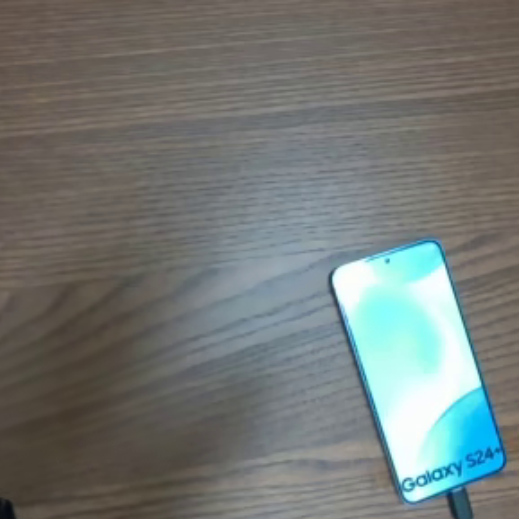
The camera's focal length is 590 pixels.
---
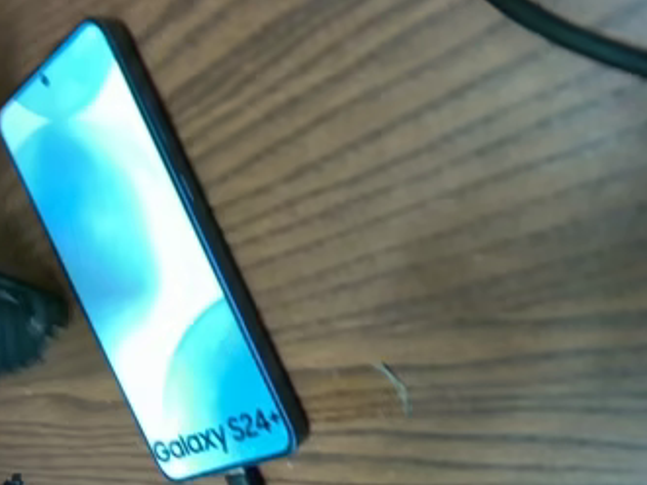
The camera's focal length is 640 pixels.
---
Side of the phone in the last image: left.
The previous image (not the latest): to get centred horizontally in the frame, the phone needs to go left.
